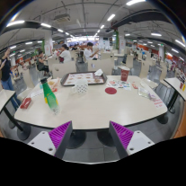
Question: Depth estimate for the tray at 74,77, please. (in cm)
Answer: Close to 78.8 centimetres.

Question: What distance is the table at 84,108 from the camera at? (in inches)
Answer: Maybe 17.3 inches.

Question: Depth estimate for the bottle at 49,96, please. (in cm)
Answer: The depth is 32.0 centimetres.

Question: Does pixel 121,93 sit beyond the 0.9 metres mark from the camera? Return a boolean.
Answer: False

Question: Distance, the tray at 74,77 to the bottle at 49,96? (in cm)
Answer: I get 50.0 centimetres.

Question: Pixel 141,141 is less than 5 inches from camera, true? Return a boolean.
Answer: True

